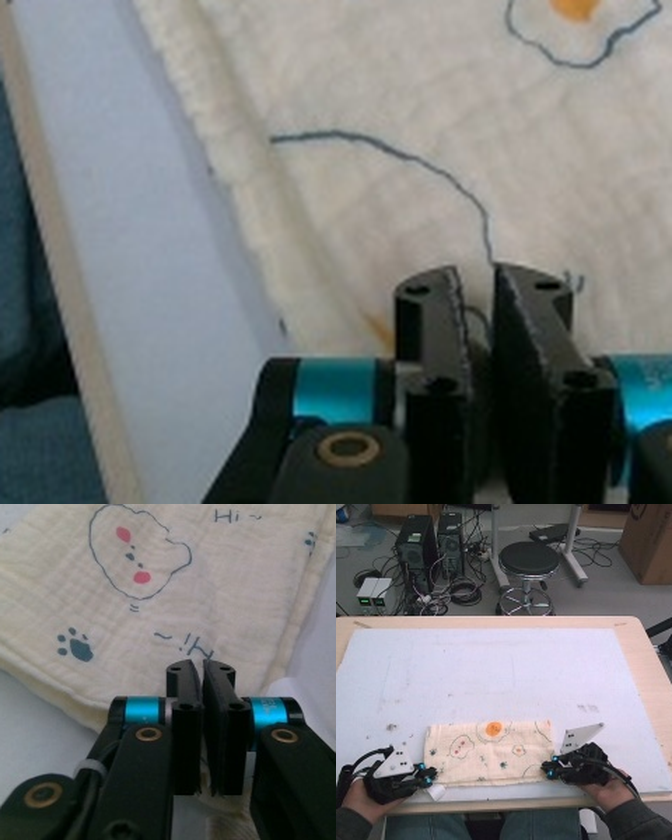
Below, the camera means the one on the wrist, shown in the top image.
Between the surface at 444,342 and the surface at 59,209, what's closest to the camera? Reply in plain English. Checking the surface at 444,342 against the surface at 59,209, the one with less depth is the surface at 444,342.
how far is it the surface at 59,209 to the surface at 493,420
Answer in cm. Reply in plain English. Taking depth into account, the surface at 59,209 and the surface at 493,420 are 9 centimetres apart.
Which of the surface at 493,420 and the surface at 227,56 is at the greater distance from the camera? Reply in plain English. Ranking the surface at 493,420 and the surface at 227,56 by depth, the farther comes out as the surface at 227,56.
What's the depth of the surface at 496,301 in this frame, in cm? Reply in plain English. The distance from the camera to the surface at 496,301 is 10 centimetres.
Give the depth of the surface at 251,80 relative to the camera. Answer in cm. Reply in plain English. The surface at 251,80 appears at a camera distance of 15 centimetres.
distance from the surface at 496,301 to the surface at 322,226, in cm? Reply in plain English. The straight-line distance between the surface at 496,301 and the surface at 322,226 is 4 centimetres.
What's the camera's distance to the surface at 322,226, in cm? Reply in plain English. From where the picture was taken, the surface at 322,226 is about 13 centimetres away.
